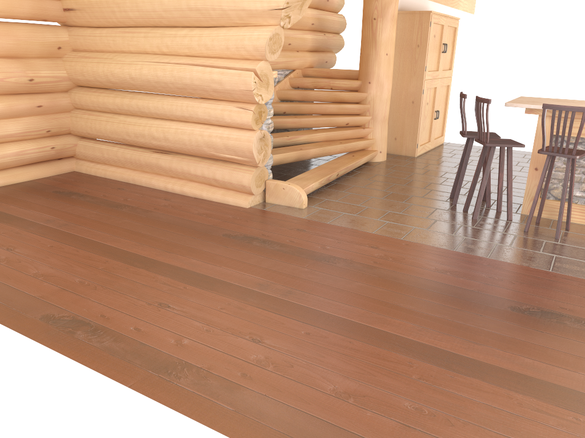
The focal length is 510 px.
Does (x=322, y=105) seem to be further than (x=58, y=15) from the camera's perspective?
Yes

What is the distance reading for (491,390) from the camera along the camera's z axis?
9.13 ft

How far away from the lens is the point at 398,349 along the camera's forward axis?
314 cm

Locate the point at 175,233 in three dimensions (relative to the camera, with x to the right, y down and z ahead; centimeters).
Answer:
(-115, 14, 498)

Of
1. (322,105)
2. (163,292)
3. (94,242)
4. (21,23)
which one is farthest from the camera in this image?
(322,105)

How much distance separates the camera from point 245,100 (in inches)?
219

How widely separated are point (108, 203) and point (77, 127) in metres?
1.84

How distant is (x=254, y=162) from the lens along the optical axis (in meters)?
5.68

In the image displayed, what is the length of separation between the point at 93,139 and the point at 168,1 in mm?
2426

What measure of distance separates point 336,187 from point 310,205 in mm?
931

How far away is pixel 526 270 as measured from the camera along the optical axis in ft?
14.3

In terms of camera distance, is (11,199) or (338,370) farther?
(11,199)

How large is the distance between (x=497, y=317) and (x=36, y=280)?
344cm

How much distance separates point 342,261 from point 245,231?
1153mm

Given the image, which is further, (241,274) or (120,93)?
(120,93)

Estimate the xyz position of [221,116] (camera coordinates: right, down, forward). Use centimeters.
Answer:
(-80, -116, 572)

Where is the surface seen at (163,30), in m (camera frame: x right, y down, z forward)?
(-1.53, -2.25, 6.04)

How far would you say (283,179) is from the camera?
716 cm

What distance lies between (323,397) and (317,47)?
7.33 m

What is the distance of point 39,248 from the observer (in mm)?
4511

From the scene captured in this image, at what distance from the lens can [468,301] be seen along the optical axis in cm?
378

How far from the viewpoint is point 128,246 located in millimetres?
4620

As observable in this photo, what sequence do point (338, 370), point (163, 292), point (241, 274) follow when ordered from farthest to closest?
point (241, 274) > point (163, 292) > point (338, 370)
